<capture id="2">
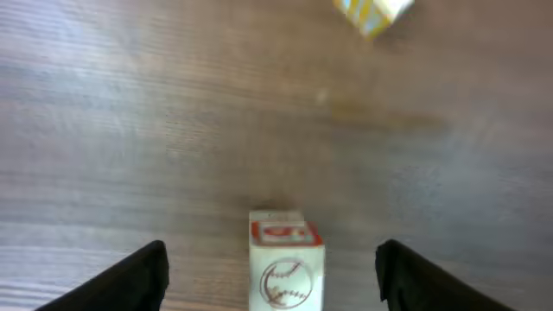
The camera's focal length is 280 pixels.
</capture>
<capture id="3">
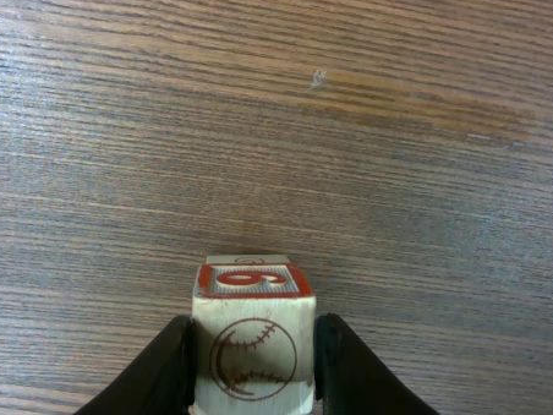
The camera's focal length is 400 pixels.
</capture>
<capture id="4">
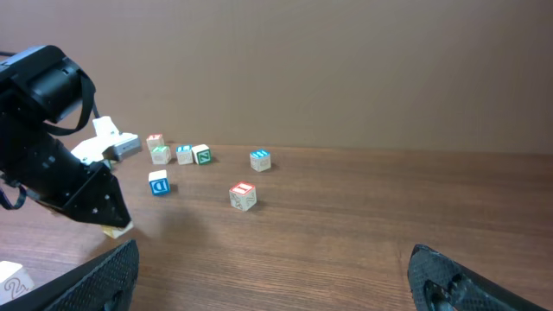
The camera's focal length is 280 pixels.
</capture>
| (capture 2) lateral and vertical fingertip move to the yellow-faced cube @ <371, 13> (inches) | right: 2, up: 3 |
